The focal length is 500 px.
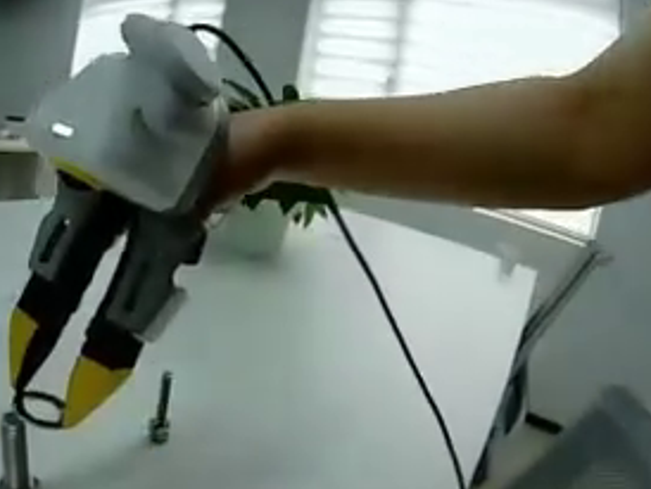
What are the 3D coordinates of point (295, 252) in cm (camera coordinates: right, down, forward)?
(-7.1, 2.0, 120.9)

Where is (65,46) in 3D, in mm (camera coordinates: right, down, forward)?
(-2236, -1900, 3913)

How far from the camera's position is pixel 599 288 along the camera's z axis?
2.055m

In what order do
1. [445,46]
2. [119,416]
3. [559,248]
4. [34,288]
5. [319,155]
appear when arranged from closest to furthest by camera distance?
[34,288] → [319,155] → [119,416] → [559,248] → [445,46]

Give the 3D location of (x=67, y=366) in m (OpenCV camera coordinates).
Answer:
(-0.250, 0.119, 0.437)

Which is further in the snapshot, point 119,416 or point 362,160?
point 119,416

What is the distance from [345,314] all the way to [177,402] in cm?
42.6

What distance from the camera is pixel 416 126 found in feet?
0.952

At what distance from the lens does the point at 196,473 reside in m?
0.344

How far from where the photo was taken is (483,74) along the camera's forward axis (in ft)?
7.798

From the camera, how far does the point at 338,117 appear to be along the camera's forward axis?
0.290 m

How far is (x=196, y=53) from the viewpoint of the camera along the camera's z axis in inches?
7.37

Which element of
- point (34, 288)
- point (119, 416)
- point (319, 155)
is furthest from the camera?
point (119, 416)

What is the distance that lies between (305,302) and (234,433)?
0.433 metres

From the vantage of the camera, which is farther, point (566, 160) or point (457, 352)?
point (457, 352)

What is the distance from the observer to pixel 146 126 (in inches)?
7.33

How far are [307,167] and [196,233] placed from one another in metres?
0.084

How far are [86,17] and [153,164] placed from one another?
4614 mm

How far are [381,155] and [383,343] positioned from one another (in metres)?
0.491

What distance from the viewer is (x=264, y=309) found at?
0.758 m

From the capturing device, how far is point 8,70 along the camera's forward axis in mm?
4320

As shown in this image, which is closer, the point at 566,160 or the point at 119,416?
the point at 566,160

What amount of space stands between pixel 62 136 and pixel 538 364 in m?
2.385
